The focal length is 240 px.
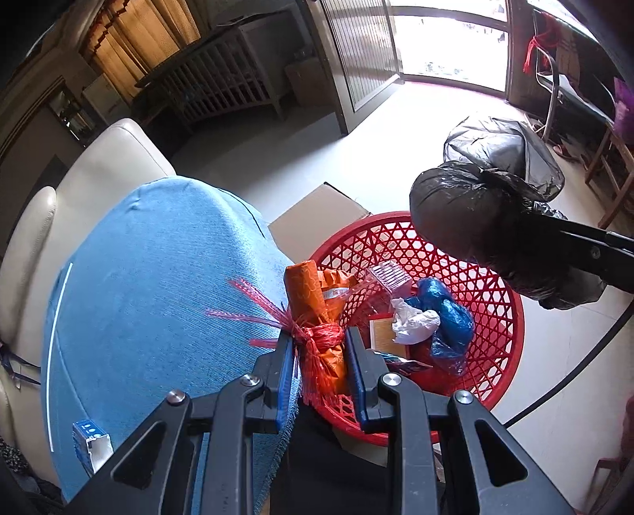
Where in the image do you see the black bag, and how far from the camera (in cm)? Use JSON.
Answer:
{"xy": [467, 214], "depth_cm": 8.9}

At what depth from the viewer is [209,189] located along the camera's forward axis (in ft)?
1.005

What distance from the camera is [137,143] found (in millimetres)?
556

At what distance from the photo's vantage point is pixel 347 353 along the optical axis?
0.100 metres

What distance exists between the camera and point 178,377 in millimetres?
186

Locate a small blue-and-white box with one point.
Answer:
[91, 439]

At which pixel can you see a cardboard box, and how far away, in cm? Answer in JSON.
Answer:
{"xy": [317, 222], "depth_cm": 43.2}

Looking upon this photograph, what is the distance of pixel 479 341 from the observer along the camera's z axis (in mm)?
231

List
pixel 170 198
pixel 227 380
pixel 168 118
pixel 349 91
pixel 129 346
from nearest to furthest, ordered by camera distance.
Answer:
pixel 227 380, pixel 129 346, pixel 170 198, pixel 349 91, pixel 168 118

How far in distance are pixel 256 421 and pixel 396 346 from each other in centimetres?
23.0

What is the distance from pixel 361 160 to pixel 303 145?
40.6cm

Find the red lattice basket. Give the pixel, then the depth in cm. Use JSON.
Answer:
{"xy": [495, 317], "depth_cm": 20.6}

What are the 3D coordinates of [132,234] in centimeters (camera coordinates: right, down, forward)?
(-32.0, -6.6, 33.1)

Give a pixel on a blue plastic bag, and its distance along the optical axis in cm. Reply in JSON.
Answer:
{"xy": [451, 317], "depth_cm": 24.6}

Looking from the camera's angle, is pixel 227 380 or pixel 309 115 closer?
pixel 227 380

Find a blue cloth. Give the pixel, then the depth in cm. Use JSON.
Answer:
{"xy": [158, 285], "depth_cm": 24.8}

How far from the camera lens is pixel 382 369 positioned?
8.5 centimetres

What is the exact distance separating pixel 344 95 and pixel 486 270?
4.115ft

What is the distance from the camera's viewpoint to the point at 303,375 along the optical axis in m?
0.102

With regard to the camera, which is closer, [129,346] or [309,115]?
[129,346]

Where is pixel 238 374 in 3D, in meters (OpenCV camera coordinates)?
(-0.062, 0.081, 0.173)

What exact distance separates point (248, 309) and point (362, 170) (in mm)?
1053

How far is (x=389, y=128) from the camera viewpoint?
1.172 m
